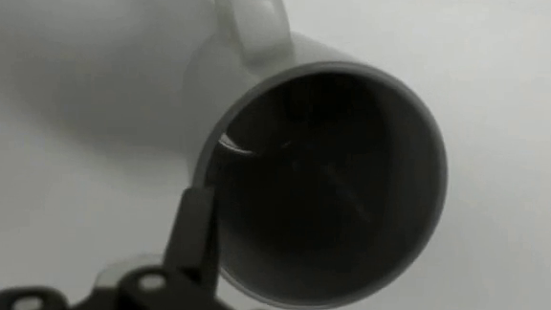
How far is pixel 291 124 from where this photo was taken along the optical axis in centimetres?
33.7

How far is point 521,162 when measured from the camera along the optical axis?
393 millimetres

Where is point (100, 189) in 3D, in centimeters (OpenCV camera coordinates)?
(-8.5, 1.7, 34.4)

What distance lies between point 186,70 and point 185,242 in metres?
0.210

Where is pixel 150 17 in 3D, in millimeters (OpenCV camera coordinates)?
(-57, -63, 320)

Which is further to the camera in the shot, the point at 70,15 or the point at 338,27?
the point at 338,27

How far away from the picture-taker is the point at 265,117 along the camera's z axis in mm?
336

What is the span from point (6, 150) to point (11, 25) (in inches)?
2.32

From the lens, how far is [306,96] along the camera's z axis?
32.8 cm

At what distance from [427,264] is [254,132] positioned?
13.7 cm

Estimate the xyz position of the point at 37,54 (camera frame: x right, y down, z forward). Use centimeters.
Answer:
(-10.7, -4.6, 31.5)

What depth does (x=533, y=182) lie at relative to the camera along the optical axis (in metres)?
0.400

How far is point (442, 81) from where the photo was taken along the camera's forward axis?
0.365 metres

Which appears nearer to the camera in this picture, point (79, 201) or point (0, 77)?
point (0, 77)

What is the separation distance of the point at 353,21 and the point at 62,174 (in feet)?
0.522

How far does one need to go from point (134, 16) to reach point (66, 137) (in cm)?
6.6

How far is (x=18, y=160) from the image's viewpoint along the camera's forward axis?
329 millimetres

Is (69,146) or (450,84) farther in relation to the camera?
(450,84)

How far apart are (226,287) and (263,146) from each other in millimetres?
83

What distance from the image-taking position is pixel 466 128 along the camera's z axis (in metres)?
0.378

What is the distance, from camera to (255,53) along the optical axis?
0.232 m
